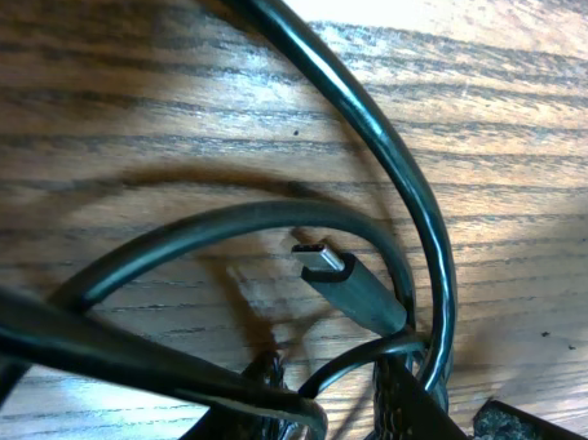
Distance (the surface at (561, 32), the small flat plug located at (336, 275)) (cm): 6
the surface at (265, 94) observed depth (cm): 6
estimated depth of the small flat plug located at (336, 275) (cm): 8
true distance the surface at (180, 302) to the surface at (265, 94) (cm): 4
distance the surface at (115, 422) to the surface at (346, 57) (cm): 9
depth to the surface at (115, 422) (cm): 9
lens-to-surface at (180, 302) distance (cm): 8
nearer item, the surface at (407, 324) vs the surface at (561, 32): surface at (561, 32)
